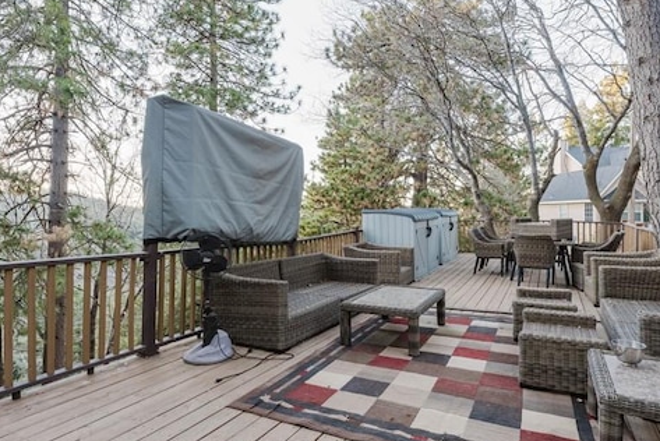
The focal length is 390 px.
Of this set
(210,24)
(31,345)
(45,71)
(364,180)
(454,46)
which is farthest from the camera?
(364,180)

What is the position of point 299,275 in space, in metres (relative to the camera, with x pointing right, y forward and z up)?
(-0.34, 4.33, -0.61)

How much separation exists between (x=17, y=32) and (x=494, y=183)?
40.0 feet

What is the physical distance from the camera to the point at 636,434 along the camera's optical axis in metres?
2.05

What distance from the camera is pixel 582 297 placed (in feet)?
17.5

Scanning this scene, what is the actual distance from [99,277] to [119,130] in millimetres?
4267

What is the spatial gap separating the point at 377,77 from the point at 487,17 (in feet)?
10.3

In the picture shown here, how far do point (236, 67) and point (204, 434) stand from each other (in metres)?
7.67

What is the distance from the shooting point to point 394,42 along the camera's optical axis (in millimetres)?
9219

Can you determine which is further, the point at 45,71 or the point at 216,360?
the point at 45,71

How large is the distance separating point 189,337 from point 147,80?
4913 mm

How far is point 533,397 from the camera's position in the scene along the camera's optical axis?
245cm

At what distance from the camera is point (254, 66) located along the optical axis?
27.8 feet

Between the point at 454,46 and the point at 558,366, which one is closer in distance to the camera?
the point at 558,366

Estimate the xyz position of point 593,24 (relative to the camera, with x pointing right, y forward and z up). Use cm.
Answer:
(557, 829, 414)

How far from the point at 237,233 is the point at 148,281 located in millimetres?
806

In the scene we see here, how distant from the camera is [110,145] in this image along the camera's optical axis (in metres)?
6.41

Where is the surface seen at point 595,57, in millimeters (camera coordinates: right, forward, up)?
(5877, 8690, 3601)

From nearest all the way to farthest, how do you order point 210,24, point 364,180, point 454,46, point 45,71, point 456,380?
point 456,380 < point 45,71 < point 210,24 < point 454,46 < point 364,180

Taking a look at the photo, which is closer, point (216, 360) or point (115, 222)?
point (216, 360)

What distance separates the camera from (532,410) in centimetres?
227

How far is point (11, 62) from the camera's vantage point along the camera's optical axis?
5.35m

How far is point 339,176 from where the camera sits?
1214 cm
